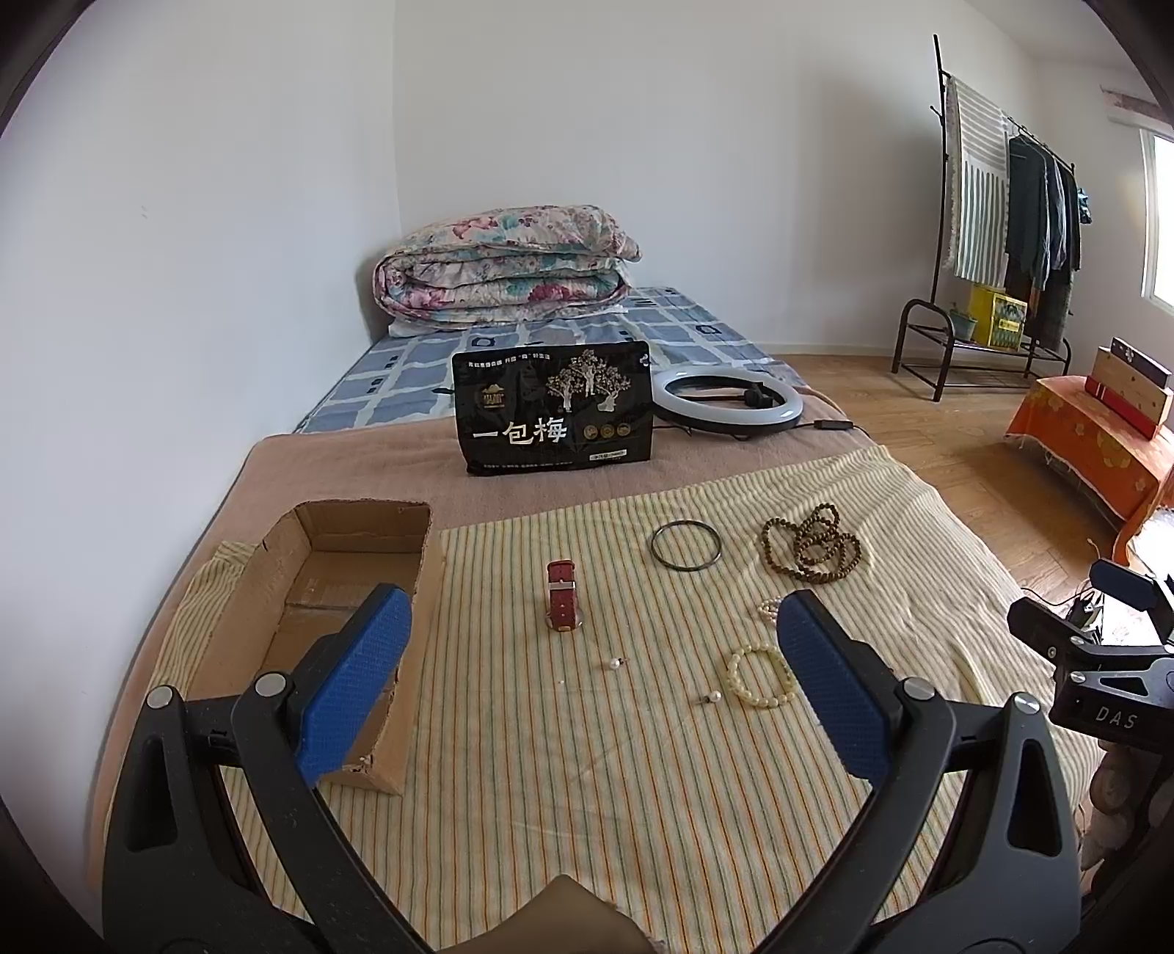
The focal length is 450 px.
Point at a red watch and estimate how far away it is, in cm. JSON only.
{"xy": [564, 617], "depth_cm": 32.3}
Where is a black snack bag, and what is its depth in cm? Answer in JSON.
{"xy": [544, 405], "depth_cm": 53.0}
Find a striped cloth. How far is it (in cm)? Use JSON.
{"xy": [552, 763], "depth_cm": 25.2}
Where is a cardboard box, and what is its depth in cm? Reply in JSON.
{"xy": [320, 561], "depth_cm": 40.1}
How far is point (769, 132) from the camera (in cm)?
135.2
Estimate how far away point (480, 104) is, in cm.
121.7
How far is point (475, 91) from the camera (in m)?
1.184
